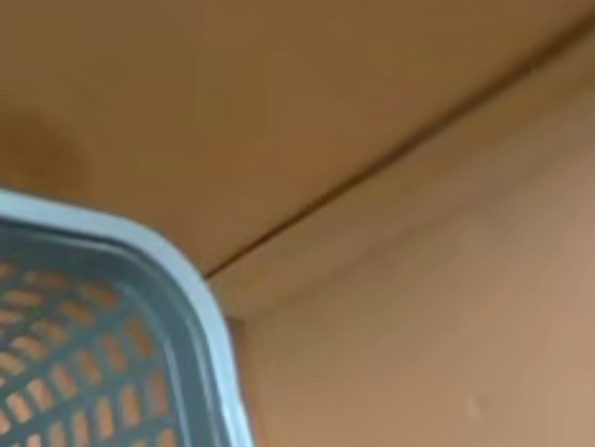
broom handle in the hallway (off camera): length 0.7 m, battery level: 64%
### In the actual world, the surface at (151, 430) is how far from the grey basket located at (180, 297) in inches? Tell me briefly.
Around 3.1 inches.

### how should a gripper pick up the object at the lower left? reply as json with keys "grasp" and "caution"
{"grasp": "pinch the rim from above, with one finger on each side of the wall", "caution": "grip gently and lift it level, since it looks like thin plastic and might hold something out of view"}

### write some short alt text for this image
a blurry close-up of the corner of a blue-grey plastic basket against plain brown surfaces.

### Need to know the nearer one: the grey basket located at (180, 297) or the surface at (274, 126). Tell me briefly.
Closer: the grey basket located at (180, 297)

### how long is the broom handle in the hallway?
0.7 m

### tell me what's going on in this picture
part of a blue-grey plastic basket with slotted holes shows at the lower left. around it are plain brown and tan surfaces, with a dark line running diagonally up to the right where they meet. the picture is a bit blurry and nothing else stands out.

